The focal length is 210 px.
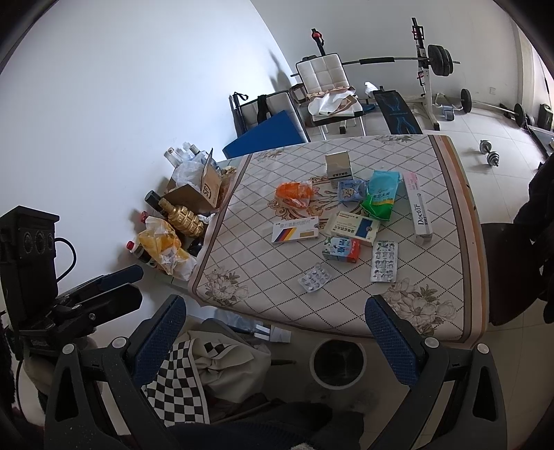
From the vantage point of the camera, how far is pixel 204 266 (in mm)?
726

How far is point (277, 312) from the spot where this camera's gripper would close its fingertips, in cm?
42.7

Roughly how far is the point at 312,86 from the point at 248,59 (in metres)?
0.622

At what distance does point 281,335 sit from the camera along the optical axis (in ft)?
3.844

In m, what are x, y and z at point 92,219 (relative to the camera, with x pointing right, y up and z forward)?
(-0.705, 0.062, 0.600)

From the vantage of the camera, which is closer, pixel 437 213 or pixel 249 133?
pixel 437 213

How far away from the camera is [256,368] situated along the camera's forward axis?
72.1 cm

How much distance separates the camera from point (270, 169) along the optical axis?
84.5cm

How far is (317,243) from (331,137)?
5.779 feet

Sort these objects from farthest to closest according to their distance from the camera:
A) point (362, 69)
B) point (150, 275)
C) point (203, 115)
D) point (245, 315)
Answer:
point (362, 69), point (203, 115), point (150, 275), point (245, 315)

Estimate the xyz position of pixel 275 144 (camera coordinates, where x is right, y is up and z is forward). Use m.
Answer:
(0.002, 0.554, 1.226)

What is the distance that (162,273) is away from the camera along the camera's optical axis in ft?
2.715

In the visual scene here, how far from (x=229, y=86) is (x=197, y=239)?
1.110 meters

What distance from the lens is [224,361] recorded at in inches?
28.79

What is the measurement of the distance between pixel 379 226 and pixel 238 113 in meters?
1.206

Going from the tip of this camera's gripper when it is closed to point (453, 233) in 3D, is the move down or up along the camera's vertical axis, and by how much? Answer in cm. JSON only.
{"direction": "up", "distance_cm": 4.3}

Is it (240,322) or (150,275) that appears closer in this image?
(150,275)

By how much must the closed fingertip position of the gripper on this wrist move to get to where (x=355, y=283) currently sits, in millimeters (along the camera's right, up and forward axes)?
(191, -78, 347)

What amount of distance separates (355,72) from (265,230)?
2.223 m

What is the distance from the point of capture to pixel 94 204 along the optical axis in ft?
1.981

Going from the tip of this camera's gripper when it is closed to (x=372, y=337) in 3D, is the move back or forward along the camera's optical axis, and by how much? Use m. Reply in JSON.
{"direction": "forward", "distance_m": 0.287}

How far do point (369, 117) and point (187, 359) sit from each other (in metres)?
2.533

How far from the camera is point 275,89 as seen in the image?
1700 millimetres

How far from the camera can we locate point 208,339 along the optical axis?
32.02 inches

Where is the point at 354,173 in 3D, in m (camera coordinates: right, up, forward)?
(0.261, 0.205, 0.650)

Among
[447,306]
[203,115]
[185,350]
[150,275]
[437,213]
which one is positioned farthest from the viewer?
[203,115]

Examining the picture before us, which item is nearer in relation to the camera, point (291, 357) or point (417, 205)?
point (417, 205)
